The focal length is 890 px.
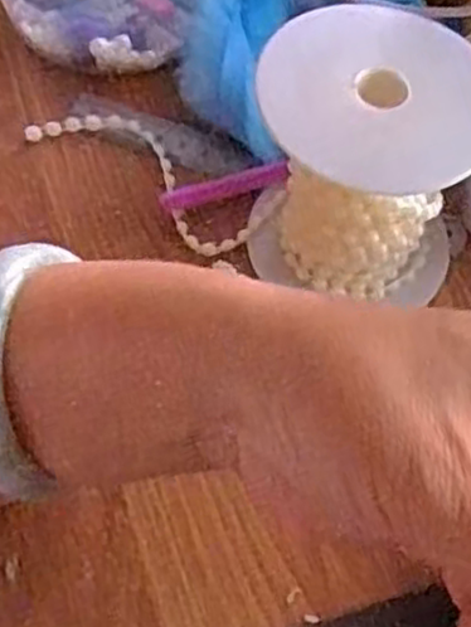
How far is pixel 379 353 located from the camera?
192 millimetres

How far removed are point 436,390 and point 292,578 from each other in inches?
4.90

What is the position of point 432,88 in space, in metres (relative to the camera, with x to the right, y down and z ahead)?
(0.064, -0.073, 0.283)

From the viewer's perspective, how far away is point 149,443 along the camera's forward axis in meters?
0.24

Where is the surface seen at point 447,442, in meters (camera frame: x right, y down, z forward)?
(0.045, 0.027, 0.182)

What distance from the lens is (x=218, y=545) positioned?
29.2 centimetres

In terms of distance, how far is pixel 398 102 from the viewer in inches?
11.05

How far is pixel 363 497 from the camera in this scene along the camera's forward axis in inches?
7.43

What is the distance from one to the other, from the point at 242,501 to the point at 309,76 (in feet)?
0.46

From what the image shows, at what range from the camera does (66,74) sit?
388 millimetres

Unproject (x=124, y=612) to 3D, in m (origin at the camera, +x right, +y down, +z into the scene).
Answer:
(-0.033, 0.092, 0.280)

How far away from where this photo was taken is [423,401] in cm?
18.5

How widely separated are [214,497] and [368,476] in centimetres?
12.0

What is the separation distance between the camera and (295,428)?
0.20 m

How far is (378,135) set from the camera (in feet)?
0.91

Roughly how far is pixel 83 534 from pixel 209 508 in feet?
0.13
